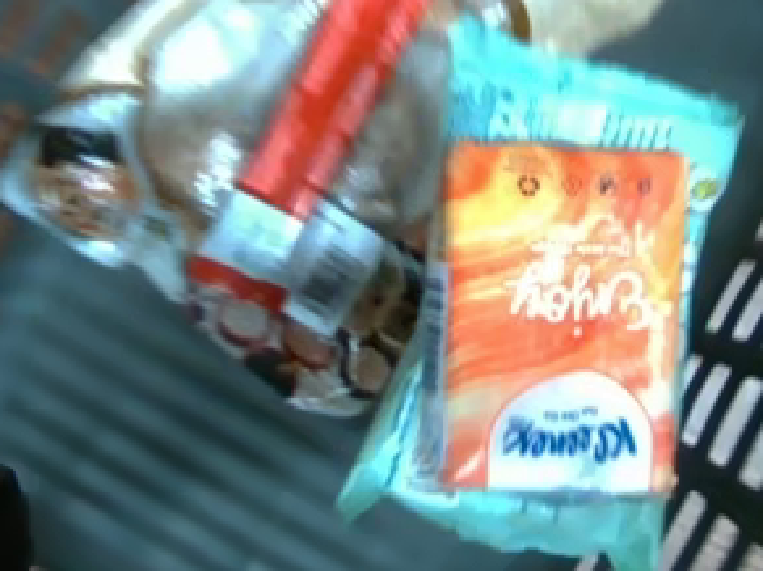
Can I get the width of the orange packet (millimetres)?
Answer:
around 51 mm
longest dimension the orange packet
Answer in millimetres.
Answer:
around 75 mm
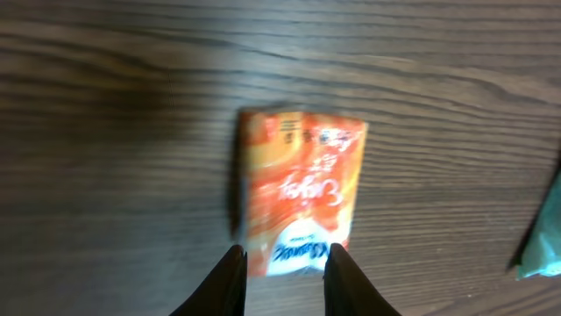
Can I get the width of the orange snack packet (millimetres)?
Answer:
around 51 mm
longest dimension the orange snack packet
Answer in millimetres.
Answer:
around 71 mm
